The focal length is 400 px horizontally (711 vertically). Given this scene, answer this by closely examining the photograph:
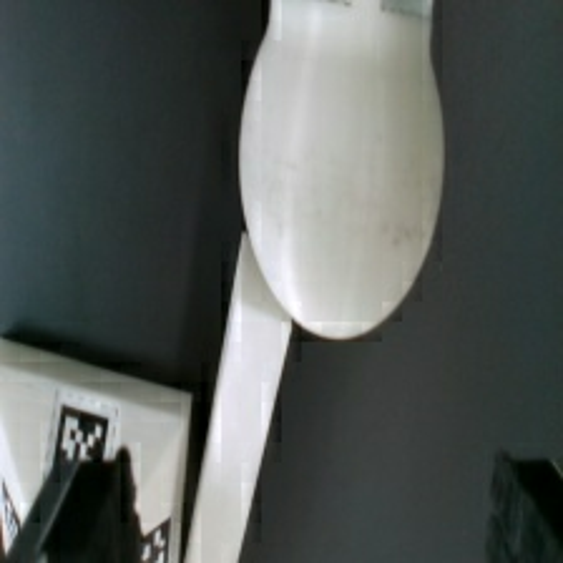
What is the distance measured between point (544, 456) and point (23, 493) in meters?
0.24

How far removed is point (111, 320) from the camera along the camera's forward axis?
0.17m

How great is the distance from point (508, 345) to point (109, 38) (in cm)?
18.1

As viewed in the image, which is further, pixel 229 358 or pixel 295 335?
pixel 295 335

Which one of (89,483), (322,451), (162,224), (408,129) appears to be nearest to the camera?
(89,483)

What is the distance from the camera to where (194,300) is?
172mm

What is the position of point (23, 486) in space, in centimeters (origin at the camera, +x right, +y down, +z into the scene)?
(-11.3, 5.1, 17.1)

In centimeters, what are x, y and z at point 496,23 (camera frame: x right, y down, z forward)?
(7.5, -5.1, 14.2)

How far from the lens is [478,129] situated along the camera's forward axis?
0.15 metres

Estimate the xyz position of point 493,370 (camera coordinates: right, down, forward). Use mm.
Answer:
(97, 24, 185)

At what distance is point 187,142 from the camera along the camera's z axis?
0.15m

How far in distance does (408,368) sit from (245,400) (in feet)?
0.26

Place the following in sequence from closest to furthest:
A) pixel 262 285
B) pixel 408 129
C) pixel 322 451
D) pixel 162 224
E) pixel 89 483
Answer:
1. pixel 89 483
2. pixel 408 129
3. pixel 262 285
4. pixel 162 224
5. pixel 322 451

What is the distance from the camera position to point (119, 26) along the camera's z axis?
0.14 m

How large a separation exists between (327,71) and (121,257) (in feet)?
0.36

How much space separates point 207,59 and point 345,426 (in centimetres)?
11.4

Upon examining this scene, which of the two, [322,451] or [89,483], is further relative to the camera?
[322,451]

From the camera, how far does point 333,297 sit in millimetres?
107

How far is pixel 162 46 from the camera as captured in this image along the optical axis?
0.14 meters

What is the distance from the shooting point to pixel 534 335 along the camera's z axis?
0.590 feet

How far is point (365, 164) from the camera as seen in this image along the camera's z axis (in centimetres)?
9.4

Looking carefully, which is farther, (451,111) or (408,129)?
(451,111)

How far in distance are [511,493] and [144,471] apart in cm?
14.9
